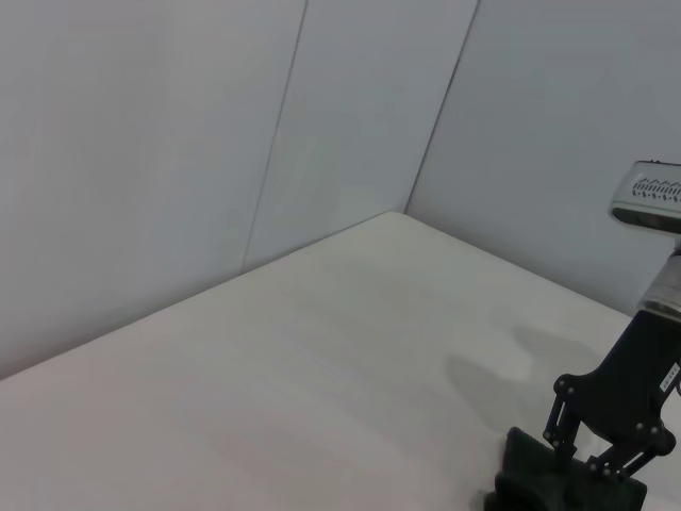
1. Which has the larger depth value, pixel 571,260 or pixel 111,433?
Pixel 571,260
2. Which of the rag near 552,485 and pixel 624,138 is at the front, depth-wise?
The rag near 552,485
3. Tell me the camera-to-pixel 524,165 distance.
85.7 cm
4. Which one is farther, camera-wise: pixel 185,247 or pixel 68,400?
Pixel 185,247
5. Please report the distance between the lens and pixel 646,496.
50.9 cm
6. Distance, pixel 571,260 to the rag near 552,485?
47.4 cm
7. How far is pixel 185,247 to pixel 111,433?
18.1 cm
